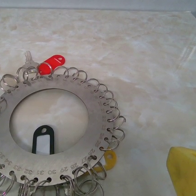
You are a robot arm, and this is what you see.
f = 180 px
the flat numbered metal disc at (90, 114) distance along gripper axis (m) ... 0.105
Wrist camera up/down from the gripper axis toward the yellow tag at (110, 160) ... down
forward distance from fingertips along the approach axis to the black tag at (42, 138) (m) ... 0.078
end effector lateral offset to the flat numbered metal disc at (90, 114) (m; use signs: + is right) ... +0.013
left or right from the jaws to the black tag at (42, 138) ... left
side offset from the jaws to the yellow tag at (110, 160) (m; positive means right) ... +0.030
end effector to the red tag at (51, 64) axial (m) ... 0.184
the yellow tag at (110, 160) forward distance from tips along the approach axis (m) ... 0.057
